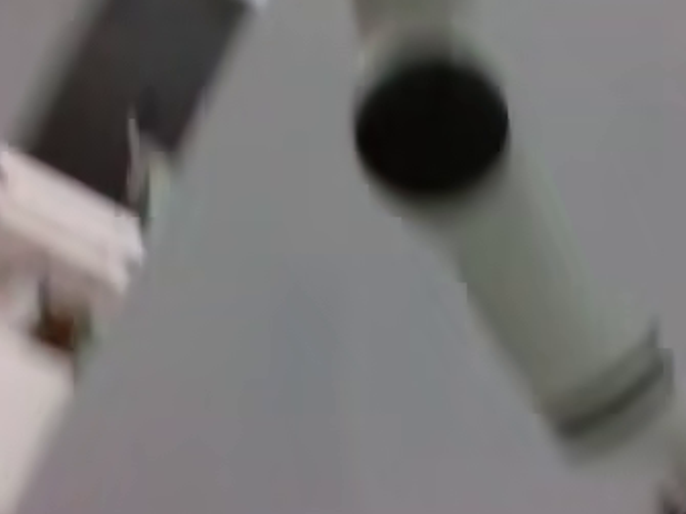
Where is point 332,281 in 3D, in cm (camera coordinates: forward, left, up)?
(74.9, 0.6, -1.5)

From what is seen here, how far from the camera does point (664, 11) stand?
0.726 m

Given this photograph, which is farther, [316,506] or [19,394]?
[19,394]

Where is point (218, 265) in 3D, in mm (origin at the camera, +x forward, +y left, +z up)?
(755, 75, -5)

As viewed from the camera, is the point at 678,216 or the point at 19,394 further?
the point at 19,394

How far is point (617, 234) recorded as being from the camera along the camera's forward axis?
0.735 m

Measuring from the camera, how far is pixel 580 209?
73.6 centimetres

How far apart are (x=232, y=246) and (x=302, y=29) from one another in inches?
5.40

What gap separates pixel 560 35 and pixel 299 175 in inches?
6.95

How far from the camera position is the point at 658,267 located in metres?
0.734

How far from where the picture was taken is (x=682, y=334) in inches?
28.93

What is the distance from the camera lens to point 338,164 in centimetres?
74.7

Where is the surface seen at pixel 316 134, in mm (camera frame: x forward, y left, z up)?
(747, 16, 74)

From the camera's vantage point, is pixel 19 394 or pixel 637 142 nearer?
pixel 637 142

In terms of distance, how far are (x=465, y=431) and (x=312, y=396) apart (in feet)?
0.312

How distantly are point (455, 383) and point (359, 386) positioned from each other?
58 millimetres

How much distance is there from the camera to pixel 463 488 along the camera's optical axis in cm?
74.5

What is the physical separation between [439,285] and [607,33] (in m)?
0.180

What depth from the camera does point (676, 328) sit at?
0.735 meters

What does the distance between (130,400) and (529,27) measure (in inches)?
12.96

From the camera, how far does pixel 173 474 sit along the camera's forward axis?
76.0 centimetres
